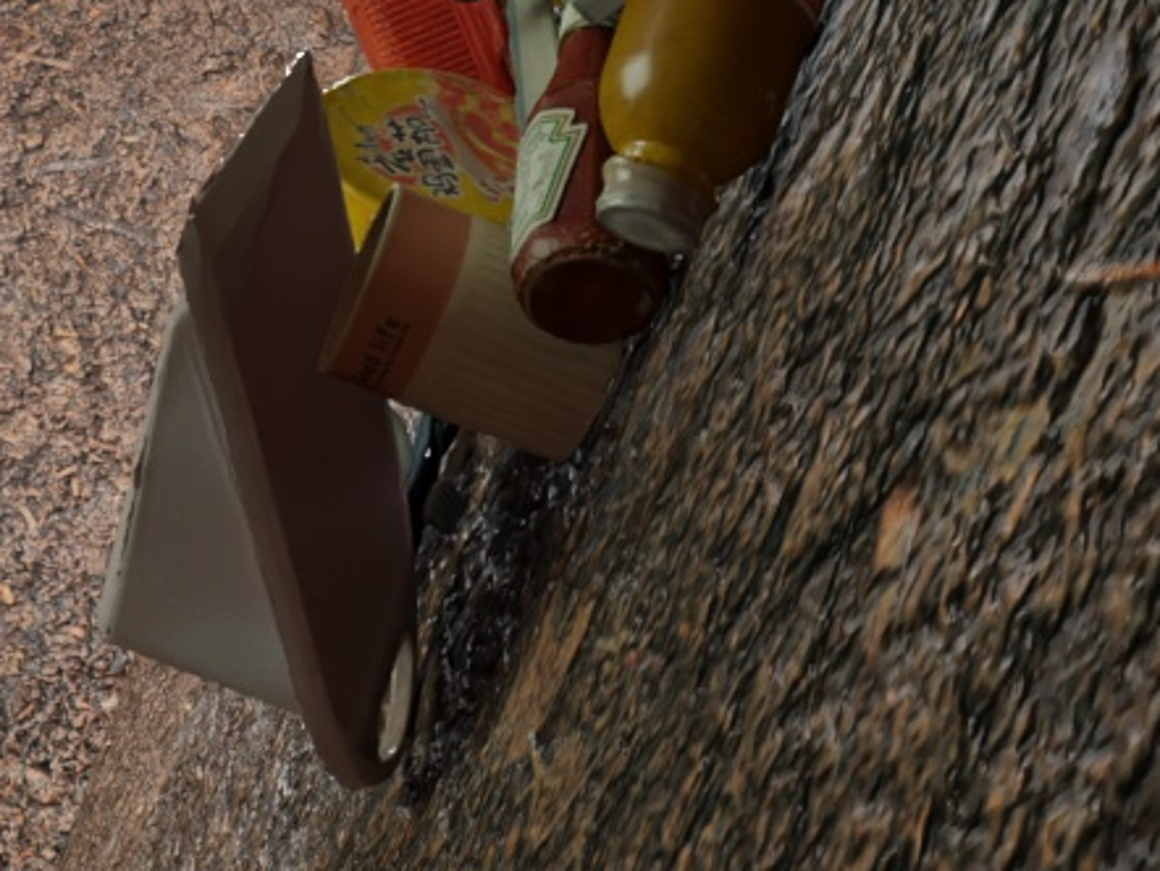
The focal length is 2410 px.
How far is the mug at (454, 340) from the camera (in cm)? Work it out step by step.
Edge pixels: (355, 277), (616, 379)
Actual size ~ 11.5 cm
Apparent size = sqrt((616 - 355)**2 + (379 - 277)**2) = 280 px
Distance = focal length * actual size / apparent size = 2410 * 11.5 / 280 = 99.0 cm
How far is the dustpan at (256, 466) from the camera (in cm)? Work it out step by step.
Edge pixels: (298, 55), (251, 696)
Actual size ~ 26.8 cm
Apparent size = sqrt((298 - 251)**2 + (696 - 55)**2) = 643 px
Distance = focal length * actual size / apparent size = 2410 * 26.8 / 643 = 100.4 cm
